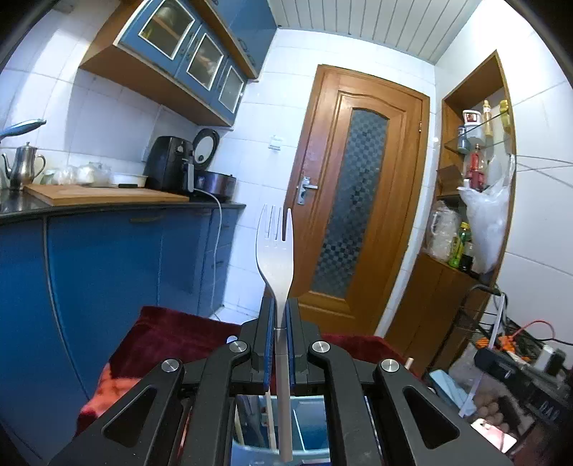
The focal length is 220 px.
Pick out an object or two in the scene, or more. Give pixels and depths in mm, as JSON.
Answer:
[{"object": "pale fork", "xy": [275, 247], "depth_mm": 139}]

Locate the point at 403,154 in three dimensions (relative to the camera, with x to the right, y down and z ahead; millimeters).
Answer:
(805, -602, 1212)

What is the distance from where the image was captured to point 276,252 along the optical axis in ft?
0.449

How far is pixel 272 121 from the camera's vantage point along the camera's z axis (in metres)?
1.333

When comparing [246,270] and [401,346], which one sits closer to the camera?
[401,346]

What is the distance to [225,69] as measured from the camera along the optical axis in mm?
976

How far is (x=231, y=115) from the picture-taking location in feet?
4.229

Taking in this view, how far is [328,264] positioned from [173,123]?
1374 millimetres

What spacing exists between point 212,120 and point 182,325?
4.431ft

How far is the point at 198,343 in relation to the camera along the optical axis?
352 millimetres

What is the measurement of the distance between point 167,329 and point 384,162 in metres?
1.428

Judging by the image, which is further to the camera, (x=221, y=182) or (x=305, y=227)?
(x=305, y=227)

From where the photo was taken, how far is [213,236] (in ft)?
3.805

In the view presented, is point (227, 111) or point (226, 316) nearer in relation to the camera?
point (227, 111)

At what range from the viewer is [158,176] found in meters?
0.892

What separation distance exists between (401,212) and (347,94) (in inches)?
34.69

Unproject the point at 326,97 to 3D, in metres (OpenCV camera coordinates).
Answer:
(0.297, -0.991, 1.225)

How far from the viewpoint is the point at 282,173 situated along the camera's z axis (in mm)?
1384
